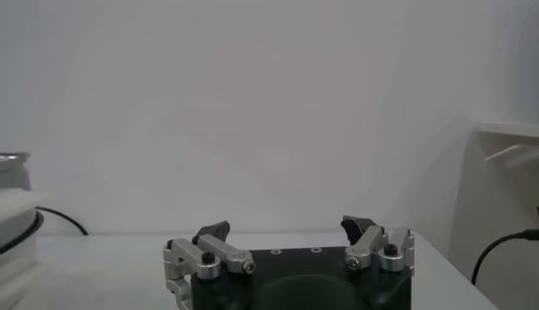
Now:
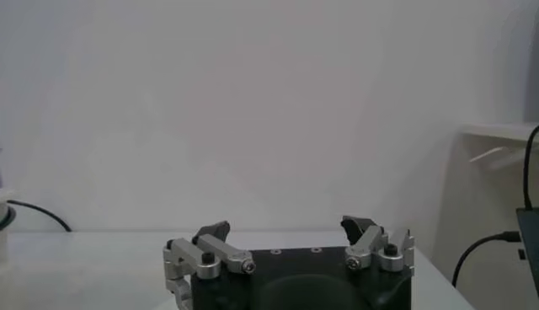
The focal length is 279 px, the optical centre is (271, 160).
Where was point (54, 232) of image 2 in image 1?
[72, 236]
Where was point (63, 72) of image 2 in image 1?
[80, 79]
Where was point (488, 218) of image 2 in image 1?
[506, 217]
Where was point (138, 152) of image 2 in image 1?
[153, 156]
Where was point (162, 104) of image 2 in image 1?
[176, 109]
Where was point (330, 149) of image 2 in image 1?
[343, 150]
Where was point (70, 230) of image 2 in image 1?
[87, 233]
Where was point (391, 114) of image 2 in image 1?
[404, 114]
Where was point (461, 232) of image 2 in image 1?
[477, 232]
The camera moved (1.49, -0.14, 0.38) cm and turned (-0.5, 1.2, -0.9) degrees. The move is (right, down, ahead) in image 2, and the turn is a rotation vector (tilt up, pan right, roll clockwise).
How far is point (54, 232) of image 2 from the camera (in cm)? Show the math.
Match in image 1: (72, 236)
Lens distortion: small
Corrected for the turn = (72, 236) rotated by (0.5, -1.2, 0.9) degrees = (62, 231)
Disparity in x = 62 − 54 = 8 px, too small to triangulate
Estimated depth ≈ 61.4 cm
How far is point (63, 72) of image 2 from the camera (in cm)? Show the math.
Match in image 1: (80, 79)
Lens distortion: small
Corrected for the turn = (80, 79) rotated by (0.5, -1.2, 0.9) degrees = (72, 72)
Disparity in x = 72 − 63 = 9 px, too small to triangulate
Estimated depth ≈ 55.4 cm
